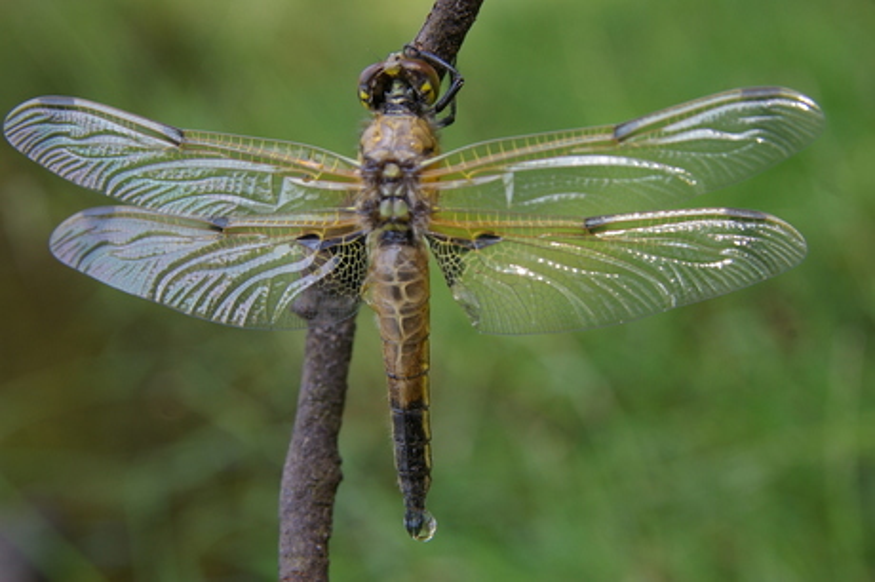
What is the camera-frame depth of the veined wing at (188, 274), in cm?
20.9
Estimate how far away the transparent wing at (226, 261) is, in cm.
20.9
